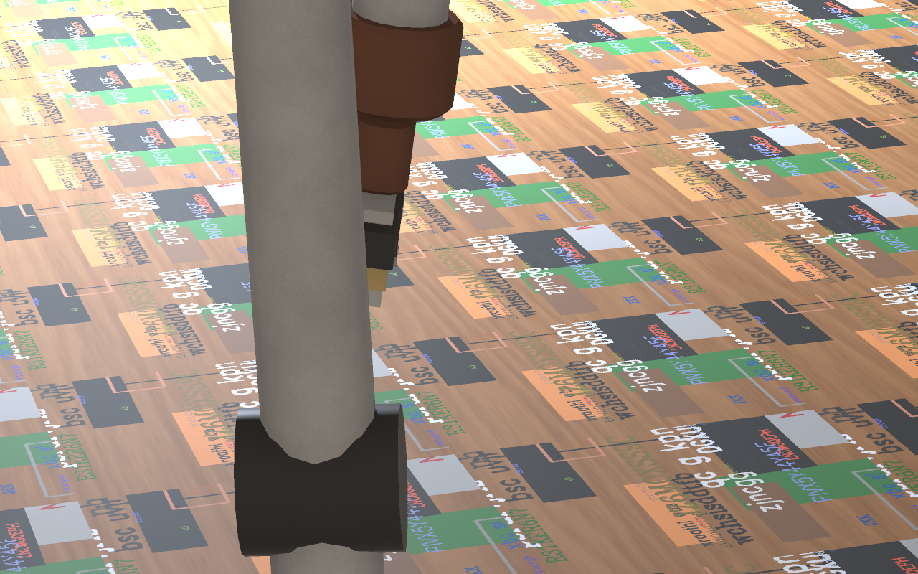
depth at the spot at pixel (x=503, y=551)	1.63 m
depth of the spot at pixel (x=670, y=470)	1.73 m
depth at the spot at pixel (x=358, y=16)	1.56 m
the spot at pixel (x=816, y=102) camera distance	2.45 m
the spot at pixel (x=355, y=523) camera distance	1.31 m
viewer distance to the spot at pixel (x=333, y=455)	1.31 m
